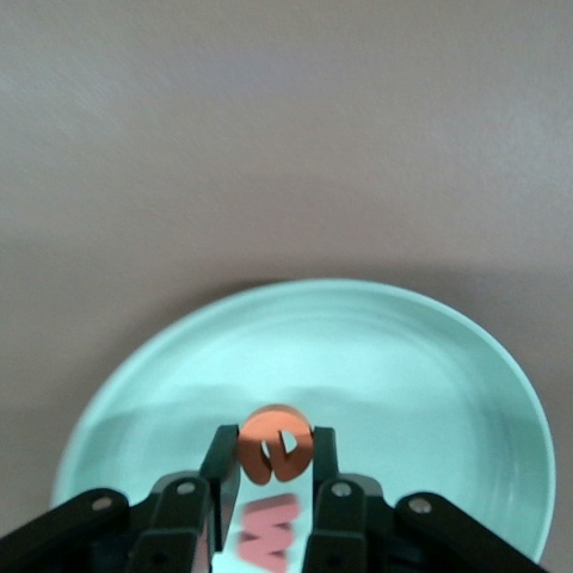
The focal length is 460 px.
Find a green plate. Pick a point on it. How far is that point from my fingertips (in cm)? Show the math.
Where the fingertips would meet: at (278, 456), depth ≈ 16.4 cm
Green plate: at (431, 408), depth ≈ 20.4 cm
Forward = object depth − fingertip depth = 20.4 − 16.4 = 4.0 cm
Right of the fingertips ≈ 6.5 cm
Down from the fingertips ≈ -0.7 cm
Straight-line distance = √(forward² + right² + down²) = √(4.0² + 6.5² + (-0.7)²) = 7.7 cm
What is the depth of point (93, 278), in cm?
18.0
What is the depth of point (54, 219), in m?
0.17
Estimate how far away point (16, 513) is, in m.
0.19
